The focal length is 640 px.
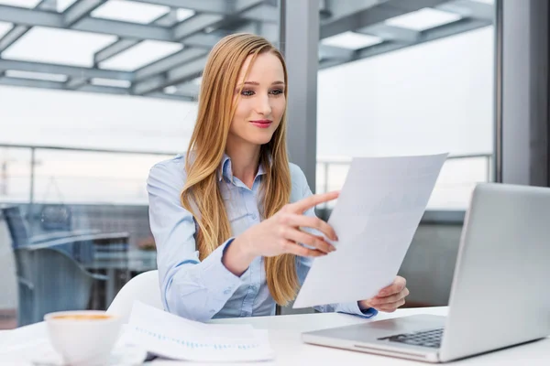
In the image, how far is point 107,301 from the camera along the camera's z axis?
2410 mm

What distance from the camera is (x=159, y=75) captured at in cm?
235

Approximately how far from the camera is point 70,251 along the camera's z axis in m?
2.28

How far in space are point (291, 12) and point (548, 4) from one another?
5.22 ft

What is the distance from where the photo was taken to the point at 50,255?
224cm

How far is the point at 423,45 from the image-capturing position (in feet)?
9.36

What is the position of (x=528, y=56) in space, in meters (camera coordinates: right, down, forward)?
(1.28, -0.64, 3.24)

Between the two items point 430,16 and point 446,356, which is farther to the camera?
point 430,16

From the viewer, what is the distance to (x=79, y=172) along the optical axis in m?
2.26

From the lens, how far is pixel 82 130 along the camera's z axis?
2250 mm

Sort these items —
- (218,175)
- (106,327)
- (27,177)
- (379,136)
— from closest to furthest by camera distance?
(106,327), (218,175), (27,177), (379,136)

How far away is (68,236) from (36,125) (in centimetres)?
40

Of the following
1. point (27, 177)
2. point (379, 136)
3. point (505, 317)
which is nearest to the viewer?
point (505, 317)

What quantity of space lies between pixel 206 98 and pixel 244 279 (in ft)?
1.50

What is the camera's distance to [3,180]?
85.4 inches

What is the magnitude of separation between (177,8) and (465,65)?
146cm

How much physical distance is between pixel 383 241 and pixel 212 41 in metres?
1.57

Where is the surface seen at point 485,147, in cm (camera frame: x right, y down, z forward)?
(105, -18, 320)

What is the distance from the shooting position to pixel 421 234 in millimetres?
2893

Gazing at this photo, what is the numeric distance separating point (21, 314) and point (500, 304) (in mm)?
1771

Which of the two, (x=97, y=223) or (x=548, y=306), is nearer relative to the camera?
(x=548, y=306)

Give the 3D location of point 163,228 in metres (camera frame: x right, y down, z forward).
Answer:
(-0.24, 0.10, 1.40)

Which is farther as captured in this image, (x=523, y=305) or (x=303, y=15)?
(x=303, y=15)
